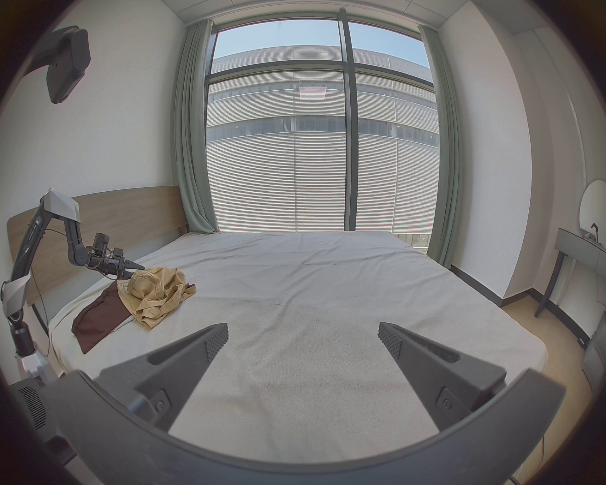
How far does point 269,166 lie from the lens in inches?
55.49

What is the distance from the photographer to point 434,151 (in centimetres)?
124.1

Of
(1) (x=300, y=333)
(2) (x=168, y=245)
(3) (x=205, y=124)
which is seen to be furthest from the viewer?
(3) (x=205, y=124)

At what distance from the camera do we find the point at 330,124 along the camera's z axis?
4.313 feet

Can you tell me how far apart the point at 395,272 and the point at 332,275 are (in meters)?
0.310

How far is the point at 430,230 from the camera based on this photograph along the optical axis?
147.2cm

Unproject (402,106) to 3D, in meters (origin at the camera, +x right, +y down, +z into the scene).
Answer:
(0.979, -1.332, 1.151)

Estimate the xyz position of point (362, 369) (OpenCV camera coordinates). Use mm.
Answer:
(131, 277, 289)

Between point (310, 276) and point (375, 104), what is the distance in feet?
5.396

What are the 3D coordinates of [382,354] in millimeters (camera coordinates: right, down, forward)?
(189, 264, 318)

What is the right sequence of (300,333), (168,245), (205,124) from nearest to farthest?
1. (300,333)
2. (168,245)
3. (205,124)

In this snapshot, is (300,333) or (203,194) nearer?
(300,333)

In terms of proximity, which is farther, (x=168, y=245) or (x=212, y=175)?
(x=212, y=175)

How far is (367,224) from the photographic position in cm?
148.3

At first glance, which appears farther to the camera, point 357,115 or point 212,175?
point 212,175

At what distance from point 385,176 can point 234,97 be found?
1.645 m

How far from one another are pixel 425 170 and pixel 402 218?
557 millimetres

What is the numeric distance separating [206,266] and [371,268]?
0.845m

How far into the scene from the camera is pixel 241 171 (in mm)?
1404

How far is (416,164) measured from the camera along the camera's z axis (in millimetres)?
1299

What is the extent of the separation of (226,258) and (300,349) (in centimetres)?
69.7

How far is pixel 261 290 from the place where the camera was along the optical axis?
0.601 metres

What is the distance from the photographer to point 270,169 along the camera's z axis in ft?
4.657
